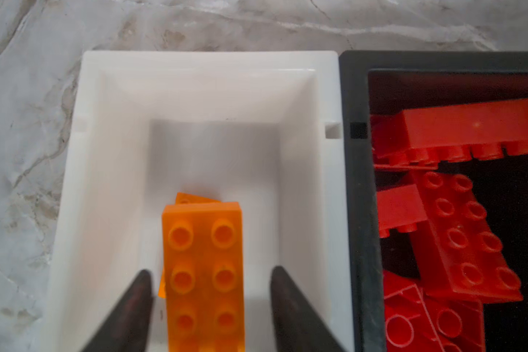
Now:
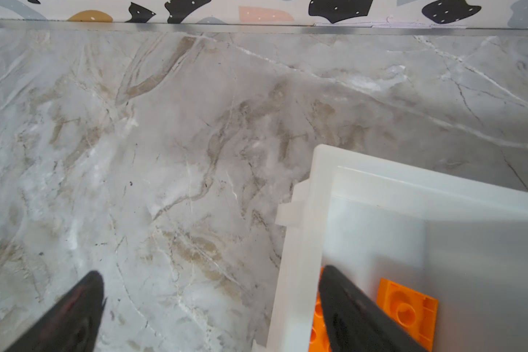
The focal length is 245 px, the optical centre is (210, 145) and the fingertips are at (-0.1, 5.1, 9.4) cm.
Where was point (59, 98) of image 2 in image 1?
out of view
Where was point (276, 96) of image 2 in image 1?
[126, 35]
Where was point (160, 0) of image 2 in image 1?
out of view
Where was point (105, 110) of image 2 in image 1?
out of view
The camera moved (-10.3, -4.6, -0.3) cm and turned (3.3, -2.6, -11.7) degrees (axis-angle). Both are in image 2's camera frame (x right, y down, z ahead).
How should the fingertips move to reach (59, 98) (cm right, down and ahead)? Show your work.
Same point in image 1: out of view, so can't triangulate
Depth ~ 23.4 cm
Right of the camera ~ -14.4 cm
Down from the camera ~ -4.3 cm
Offset = (right, down, depth) - fingertips = (-14.4, -4.3, 23.4) - (-0.1, 5.1, 9.4) = (-14.3, -9.4, 14.0) cm
Between the fingers? no
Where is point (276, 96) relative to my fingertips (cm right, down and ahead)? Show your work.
Same point in image 1: (126, 35)
Lens distortion: small
With the camera's turn undone = (126, 35) rotated by (-3.3, 2.6, 11.7) degrees = (162, 40)
Disparity in x = 162 - 276 = -114 px
Pixels from centre = 162 - 210 = -48 px
Depth = (focal length * move right - pixels from centre * move ahead) / disparity = (245 * (-10.3) - (-48) * (-0.3)) / (-114) = (-2523.5 - 14.4) / (-114) = -2537.9 / (-114) = 22.3 cm
Right of the camera ~ 6.0 cm
Down from the camera ~ -4.2 cm
Offset = (right, down, depth) - fingertips = (6.0, -4.2, 22.3) - (-0.1, 5.1, 9.4) = (6.1, -9.3, 12.9) cm
Between the fingers? no
